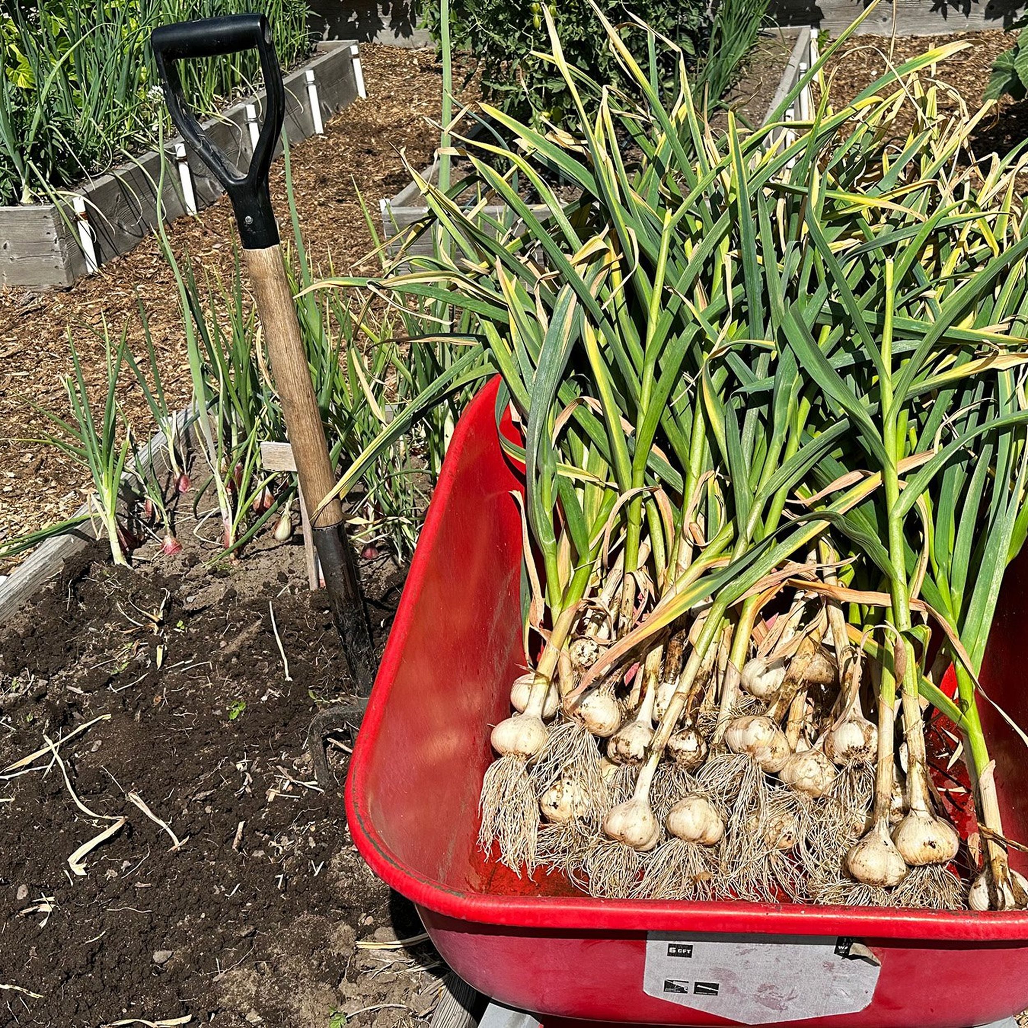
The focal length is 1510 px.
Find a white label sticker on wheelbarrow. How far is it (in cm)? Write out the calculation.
Pixel: (760, 975)
Edges: (647, 969), (877, 980)
Size in pixels = √((877 − 647)² + (980 − 969)²) = 230 px
Actual size ≈ 19.0 cm
Depth = focal length × actual size / size in pixels = 1510 × 19.0 / 230 = 124.7 cm
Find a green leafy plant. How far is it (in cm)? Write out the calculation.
Pixel: (97, 440)
Edges: (70, 333), (117, 563)
Size in pixels = √((117 − 70)² + (563 − 333)²) = 235 px
Actual size ≈ 30.9 cm
Depth = focal length × actual size / size in pixels = 1510 × 30.9 / 235 = 198.5 cm
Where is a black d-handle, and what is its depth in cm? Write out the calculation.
Pixel: (187, 121)
Edges: (204, 19), (265, 247)
Size in pixels = √((265 − 204)² + (247 − 19)²) = 236 px
Actual size ≈ 23.6 cm
Depth = focal length × actual size / size in pixels = 1510 × 23.6 / 236 = 151.0 cm
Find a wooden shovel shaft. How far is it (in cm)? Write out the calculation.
Pixel: (311, 459)
Edges: (261, 250), (366, 694)
Size in pixels = √((366 − 261)² + (694 − 250)²) = 456 px
Actual size ≈ 50.5 cm
Depth = focal length × actual size / size in pixels = 1510 × 50.5 / 456 = 167.2 cm
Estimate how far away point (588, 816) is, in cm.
143.4
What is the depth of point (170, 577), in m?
2.06
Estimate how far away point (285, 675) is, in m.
1.89
